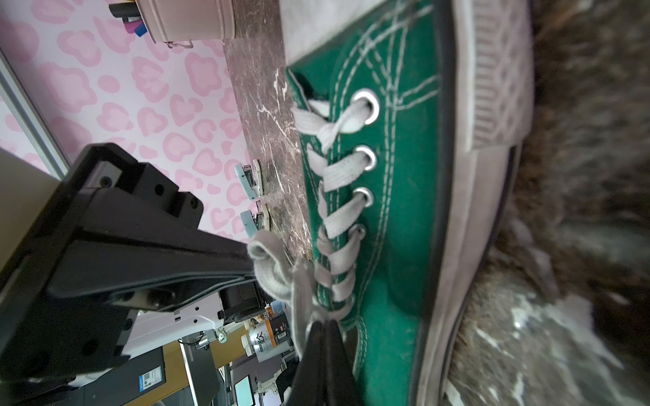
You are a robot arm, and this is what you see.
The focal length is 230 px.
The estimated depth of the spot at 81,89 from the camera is 0.49 meters.
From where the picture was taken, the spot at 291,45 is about 0.09 meters away.
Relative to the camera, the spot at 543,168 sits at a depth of 0.06 meters.
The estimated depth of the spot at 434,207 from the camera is 0.07 meters.
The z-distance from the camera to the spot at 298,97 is 0.10 meters.
